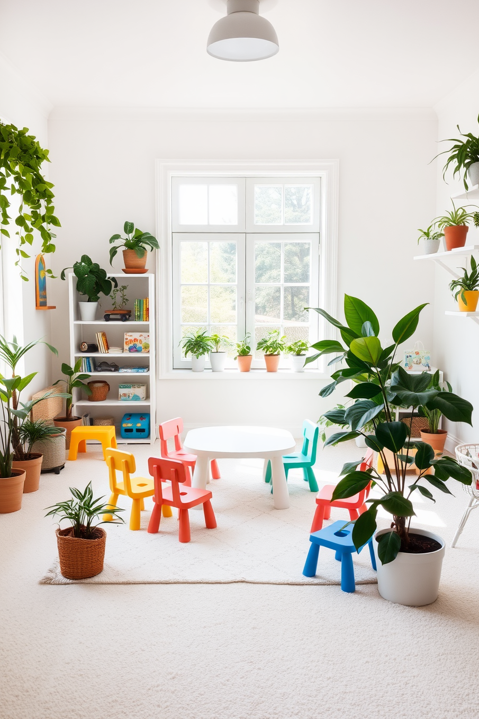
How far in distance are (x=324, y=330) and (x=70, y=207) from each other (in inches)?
101

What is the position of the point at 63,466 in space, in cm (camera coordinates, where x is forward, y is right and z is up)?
(462, -133, -81)

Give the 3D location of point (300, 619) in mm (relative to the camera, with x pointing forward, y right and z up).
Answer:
(2560, 258, -1089)

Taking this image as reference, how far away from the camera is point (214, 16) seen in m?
3.48

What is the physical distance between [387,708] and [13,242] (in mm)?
3974

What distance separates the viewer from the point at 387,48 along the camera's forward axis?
3.92m

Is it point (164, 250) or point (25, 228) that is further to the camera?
point (164, 250)

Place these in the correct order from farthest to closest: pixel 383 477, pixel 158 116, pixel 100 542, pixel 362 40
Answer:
1. pixel 158 116
2. pixel 383 477
3. pixel 362 40
4. pixel 100 542

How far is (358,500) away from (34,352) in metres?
3.08

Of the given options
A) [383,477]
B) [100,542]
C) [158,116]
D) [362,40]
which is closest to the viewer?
[100,542]

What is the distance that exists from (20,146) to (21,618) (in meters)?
2.28

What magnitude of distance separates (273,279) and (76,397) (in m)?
2.11

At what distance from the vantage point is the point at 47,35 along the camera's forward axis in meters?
3.75

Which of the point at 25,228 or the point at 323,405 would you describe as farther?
the point at 323,405

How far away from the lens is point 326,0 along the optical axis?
3.26 metres

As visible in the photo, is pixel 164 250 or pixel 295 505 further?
pixel 164 250

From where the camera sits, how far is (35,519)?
3.67 m

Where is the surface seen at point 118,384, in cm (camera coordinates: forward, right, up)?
(565, -112, -23)

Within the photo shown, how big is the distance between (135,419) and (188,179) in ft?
7.45

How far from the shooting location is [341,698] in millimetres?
2080

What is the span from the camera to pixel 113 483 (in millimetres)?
3569

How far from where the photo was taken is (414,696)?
2.09m

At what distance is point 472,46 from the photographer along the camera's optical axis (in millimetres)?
3900
